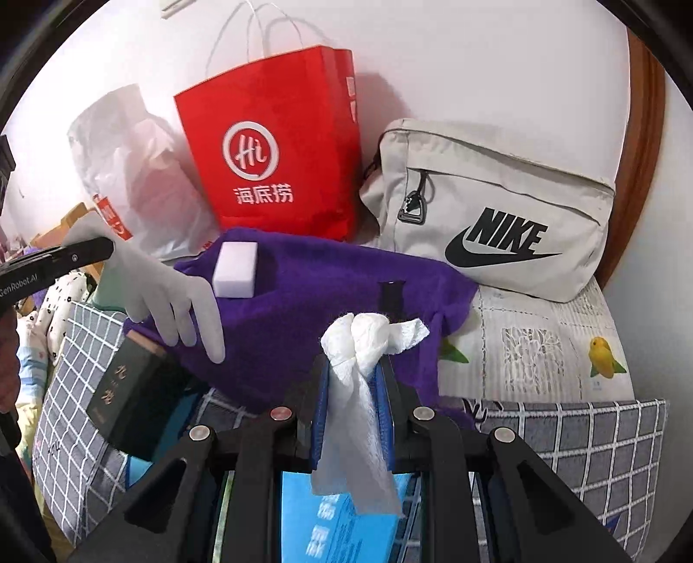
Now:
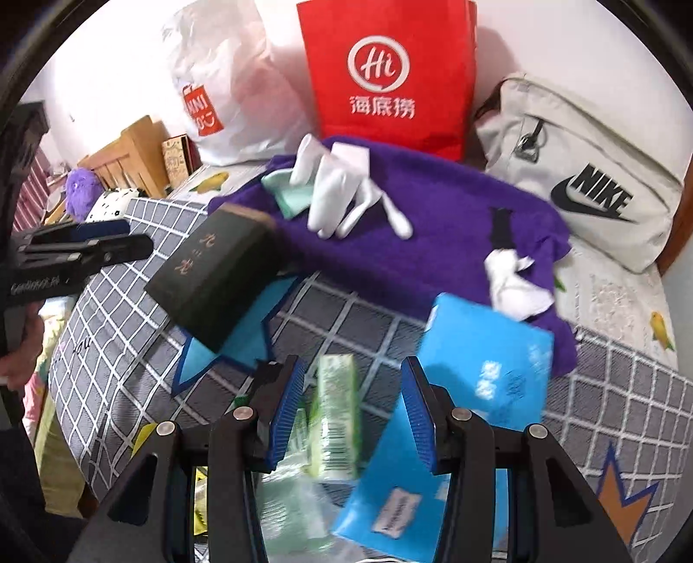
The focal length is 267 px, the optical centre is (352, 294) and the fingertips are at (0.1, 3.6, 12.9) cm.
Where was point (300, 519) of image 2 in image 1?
out of view
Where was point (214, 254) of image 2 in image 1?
[126, 385]
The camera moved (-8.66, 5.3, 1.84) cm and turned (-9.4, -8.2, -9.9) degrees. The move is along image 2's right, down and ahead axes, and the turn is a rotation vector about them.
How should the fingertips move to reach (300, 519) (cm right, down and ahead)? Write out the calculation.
In image 1: out of view, so can't triangulate
Depth ≈ 13.0 cm
Right of the camera ≈ -3.5 cm
Down from the camera ≈ 15.2 cm
From the fingertips = (right, down, depth) − fingertips = (-3.5, 15.2, 13.0) − (0.1, 3.6, 12.9) = (-3.6, 11.6, 0.1) cm
Would closing now pinch that exact spot? no
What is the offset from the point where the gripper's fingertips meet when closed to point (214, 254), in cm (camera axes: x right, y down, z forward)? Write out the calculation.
In image 1: (126, 385)
Lens distortion: too large to triangulate
Depth ≈ 19.7 cm
Right of the camera ≈ -11.3 cm
Down from the camera ≈ -3.3 cm
From the fingertips = (right, down, depth) − fingertips = (-11.3, -3.3, 19.7) − (0.1, 3.6, 12.9) = (-11.4, -6.9, 6.8) cm
Would closing now pinch that exact spot? no
